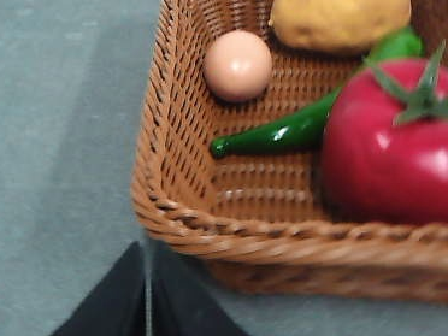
Rotate the picture 90 degrees clockwise. Does the long green pepper seen at column 299, row 130 end up below or above the glossy red tomato seen at column 424, row 170? above
Looking from the camera, on which side of the glossy red tomato seen at column 424, row 170 would you fail to find the long green pepper seen at column 299, row 130, left or right? right
If you covered the half of the photo that does show the part of the basket seen at column 304, row 258, which half would stay visible, right or left? left
